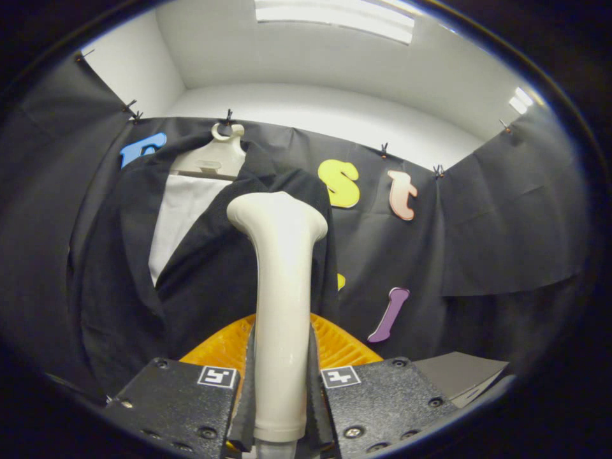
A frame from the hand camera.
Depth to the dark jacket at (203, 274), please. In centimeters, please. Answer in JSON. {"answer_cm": 22.0}
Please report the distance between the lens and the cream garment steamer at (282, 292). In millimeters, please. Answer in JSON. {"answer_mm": 115}
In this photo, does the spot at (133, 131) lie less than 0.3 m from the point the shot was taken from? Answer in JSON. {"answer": false}
